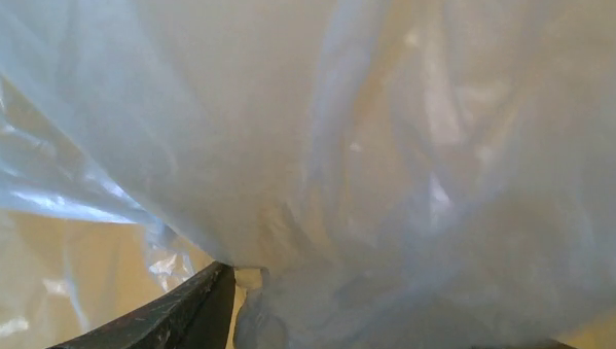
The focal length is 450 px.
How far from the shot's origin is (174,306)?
0.098 m

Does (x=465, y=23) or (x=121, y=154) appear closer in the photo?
(x=465, y=23)

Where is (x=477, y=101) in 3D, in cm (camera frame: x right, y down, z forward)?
(5.7, -2.5, 14.9)

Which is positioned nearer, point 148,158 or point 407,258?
point 407,258

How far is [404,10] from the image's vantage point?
0.495ft

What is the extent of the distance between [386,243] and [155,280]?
85 millimetres

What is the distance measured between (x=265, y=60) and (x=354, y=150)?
0.046 meters

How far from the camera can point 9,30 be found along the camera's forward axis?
7.31 inches

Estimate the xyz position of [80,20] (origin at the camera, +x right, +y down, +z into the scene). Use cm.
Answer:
(-8.8, -6.0, 18.1)

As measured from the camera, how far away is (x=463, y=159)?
0.148 metres

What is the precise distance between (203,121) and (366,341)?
0.314 ft

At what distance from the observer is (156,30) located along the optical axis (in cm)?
17.4

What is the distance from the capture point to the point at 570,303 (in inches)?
5.65

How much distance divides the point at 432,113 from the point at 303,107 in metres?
0.044

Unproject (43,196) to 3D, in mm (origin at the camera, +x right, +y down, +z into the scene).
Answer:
(-105, 9, 181)

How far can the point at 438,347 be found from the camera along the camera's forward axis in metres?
0.104

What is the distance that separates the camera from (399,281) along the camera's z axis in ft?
0.460

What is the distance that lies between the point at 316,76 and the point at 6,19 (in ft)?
0.423

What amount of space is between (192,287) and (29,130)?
0.388ft

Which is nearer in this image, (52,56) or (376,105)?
(376,105)

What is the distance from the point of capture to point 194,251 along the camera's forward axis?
162 mm
